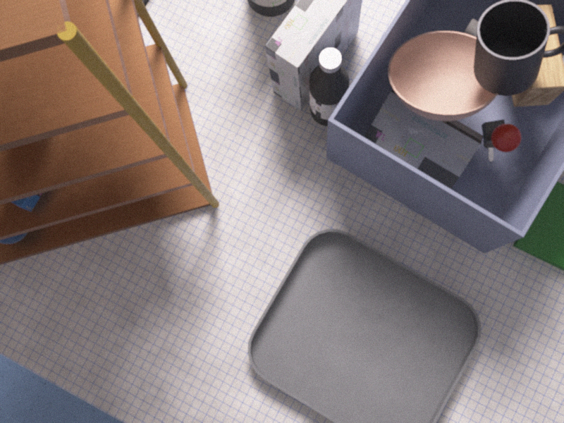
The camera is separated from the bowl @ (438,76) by 1098 millimeters.
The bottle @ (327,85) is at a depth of 1018 millimeters.
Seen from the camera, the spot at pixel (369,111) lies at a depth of 1182 millimeters.
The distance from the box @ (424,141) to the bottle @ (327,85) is 179 millimeters.
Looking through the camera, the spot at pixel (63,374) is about 1142 millimeters away.
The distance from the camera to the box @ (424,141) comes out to 1077 millimeters.
